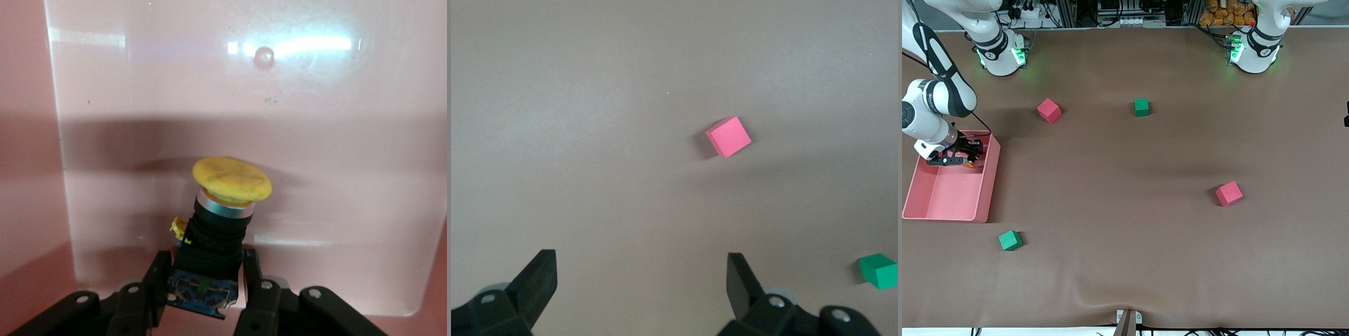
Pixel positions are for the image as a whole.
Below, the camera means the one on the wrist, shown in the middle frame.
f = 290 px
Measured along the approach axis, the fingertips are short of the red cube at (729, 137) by 40.8 cm.
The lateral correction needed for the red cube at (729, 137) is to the right.
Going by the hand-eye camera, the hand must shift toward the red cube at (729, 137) up.
